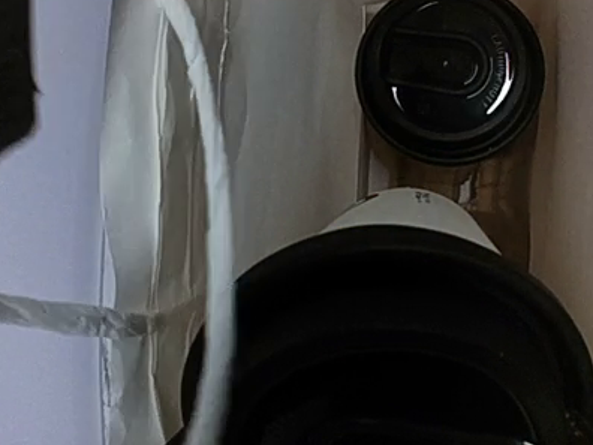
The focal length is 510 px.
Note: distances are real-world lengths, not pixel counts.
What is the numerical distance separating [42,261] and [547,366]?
731 millimetres

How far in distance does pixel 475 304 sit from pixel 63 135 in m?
0.692

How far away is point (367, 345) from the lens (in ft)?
0.252

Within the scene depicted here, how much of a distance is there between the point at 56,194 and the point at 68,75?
0.164 metres

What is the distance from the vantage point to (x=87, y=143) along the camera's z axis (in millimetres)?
688

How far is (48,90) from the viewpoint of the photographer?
0.623 m

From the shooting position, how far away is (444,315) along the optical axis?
77mm

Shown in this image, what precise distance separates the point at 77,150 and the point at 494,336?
2.316 feet

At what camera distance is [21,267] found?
656 millimetres

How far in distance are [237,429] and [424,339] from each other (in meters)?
0.037

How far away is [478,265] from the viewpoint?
8.1 centimetres

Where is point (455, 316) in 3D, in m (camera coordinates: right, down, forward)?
(0.025, 0.015, 0.077)

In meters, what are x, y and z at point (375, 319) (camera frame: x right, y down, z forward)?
(0.012, 0.015, 0.077)

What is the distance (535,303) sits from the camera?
0.267 feet

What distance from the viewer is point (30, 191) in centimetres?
64.1

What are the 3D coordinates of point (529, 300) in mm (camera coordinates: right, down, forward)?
(40, 14, 81)

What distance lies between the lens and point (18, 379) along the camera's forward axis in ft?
2.230

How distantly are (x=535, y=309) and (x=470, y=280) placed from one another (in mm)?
14
